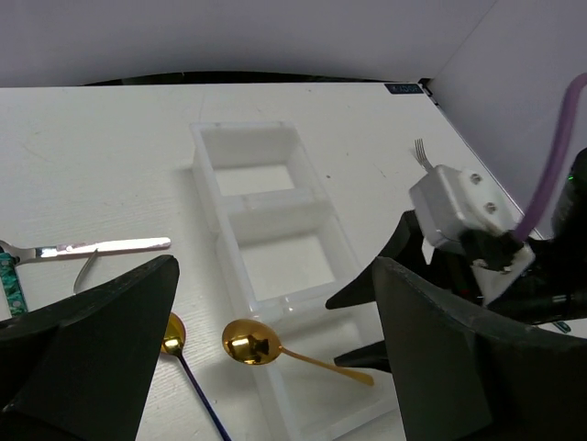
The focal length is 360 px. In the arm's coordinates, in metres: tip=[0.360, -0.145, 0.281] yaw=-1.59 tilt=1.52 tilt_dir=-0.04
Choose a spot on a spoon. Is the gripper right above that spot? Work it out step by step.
Spoon: pixel (249, 340)
Going straight down, the gripper lands at: (190, 391)
Error right in the image ≈ 0.035 m
Error up in the image ≈ 0.028 m
Image right, in the arm's axes = (cos(yaw), sin(yaw)) = (cos(-1.59), sin(-1.59)) = (-0.019, -1.000)
Image up, in the arm's axes = (-sin(yaw), cos(yaw)) = (1.000, -0.019)
Move = error right · image right + error up · image up = 0.035 · (-0.019, -1.000) + 0.028 · (1.000, -0.019) = (0.027, -0.036) m
New position = tip + move = (0.360, -0.145) + (0.027, -0.036) = (0.387, -0.181) m
Length of the move = √(0.027² + (-0.036)²) = 0.045 m
Lined up (within 0.02 m)? 0.045 ≥ 0.02, so no
